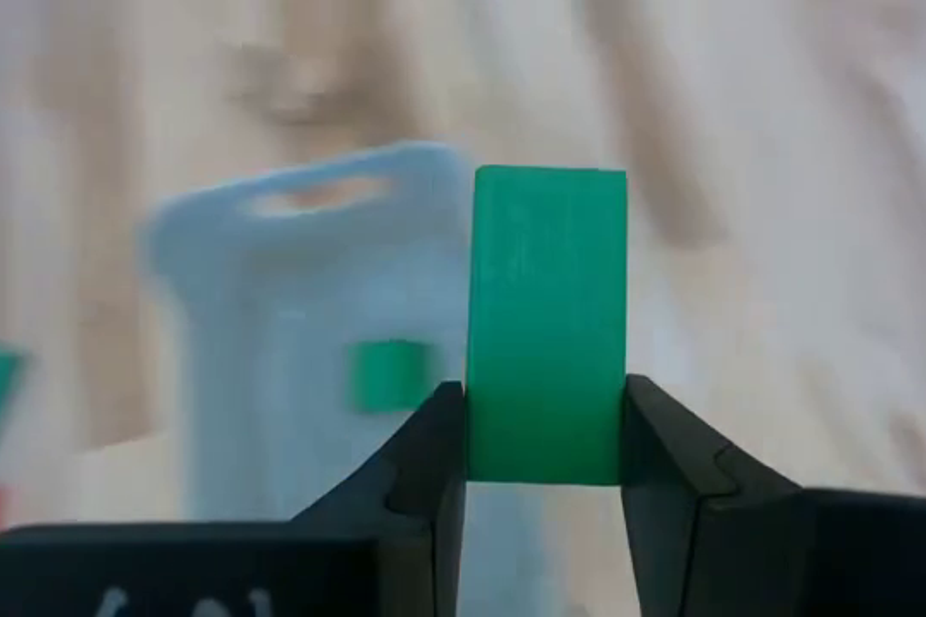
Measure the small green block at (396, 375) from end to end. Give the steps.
Real size ≈ 3.7 cm
Endpoints: (351, 379), (431, 372)
Size in pixels = √((431 - 351)² + (379 - 372)²) = 80 px
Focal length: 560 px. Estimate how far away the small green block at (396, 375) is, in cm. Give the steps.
Depth = focal length × real size / size in pixels = 560 × 3.7 / 80 = 25.9 cm
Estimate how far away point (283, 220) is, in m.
0.24
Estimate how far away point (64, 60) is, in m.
0.34
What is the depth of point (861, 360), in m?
0.23
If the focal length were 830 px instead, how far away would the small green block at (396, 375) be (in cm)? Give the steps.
Depth = focal length × real size / size in pixels = 830 × 3.7 / 80 = 38.4 cm
